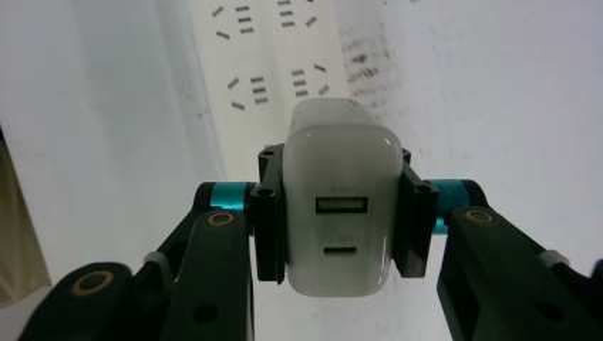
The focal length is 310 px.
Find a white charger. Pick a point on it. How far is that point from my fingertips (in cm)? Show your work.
Where the fingertips would meet: at (325, 188), depth ≈ 11.2 cm
White charger: at (342, 155), depth ≈ 8.4 cm
Forward = object depth - fingertip depth = 8.4 - 11.2 = -2.8 cm
Right of the fingertips ≈ 0.2 cm
Down from the fingertips ≈ -1.0 cm
Total distance = √(forward² + right² + down²) = √((-2.8)² + 0.2² + (-1.0)²) = 3.0 cm
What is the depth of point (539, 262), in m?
0.060
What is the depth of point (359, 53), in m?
0.223
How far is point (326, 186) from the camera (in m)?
0.086
